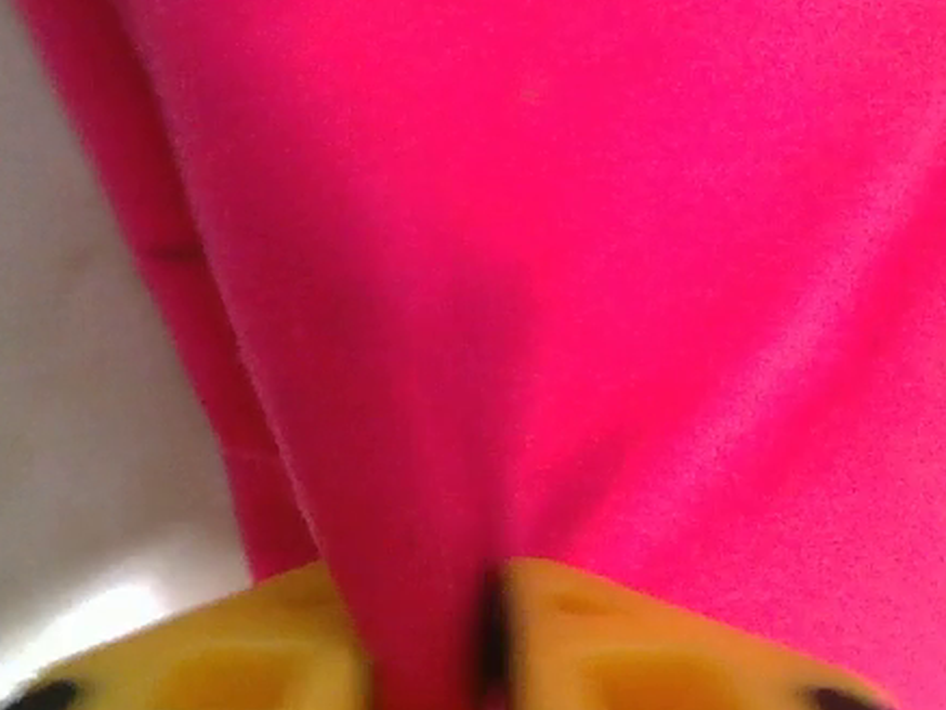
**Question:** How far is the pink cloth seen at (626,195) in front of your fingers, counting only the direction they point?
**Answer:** Around 2.1 inches forward.

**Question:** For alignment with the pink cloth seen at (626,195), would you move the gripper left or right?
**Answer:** For the pink cloth seen at (626,195), it's right.

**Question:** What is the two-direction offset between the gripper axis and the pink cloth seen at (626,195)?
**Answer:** It's 1.1 inches right and 1.1 inches up in the gripper's frame.

